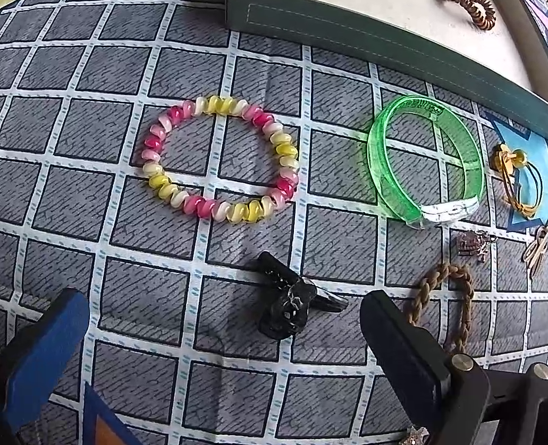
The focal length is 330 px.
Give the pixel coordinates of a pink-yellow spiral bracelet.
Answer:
[220,164]

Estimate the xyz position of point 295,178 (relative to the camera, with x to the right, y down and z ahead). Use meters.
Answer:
(0.010, -0.019, 0.146)

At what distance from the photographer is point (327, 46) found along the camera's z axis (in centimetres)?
17.2

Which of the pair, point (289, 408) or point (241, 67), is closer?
point (289, 408)

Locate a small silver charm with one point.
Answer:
(473,245)

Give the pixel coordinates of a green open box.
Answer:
(390, 47)

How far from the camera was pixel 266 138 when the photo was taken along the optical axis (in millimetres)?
155

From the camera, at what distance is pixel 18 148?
13.1cm

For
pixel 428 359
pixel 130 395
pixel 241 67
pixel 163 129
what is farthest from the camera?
pixel 241 67

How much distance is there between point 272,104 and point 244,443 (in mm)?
165

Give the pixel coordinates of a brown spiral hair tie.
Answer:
[471, 7]

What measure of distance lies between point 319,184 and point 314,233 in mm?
24

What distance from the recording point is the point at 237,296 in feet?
0.455

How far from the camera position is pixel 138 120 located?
146 millimetres

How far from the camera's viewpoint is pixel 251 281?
5.57 inches

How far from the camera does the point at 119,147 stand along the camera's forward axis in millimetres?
141

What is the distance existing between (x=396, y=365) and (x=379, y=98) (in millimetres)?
145

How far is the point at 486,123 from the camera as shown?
7.52 inches

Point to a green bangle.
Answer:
[425,164]

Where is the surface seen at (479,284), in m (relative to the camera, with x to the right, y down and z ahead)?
(0.121, 0.038, 0.163)

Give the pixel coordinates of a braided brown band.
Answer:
(444, 302)

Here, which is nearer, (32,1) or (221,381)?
(221,381)

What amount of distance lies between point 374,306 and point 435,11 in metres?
0.244
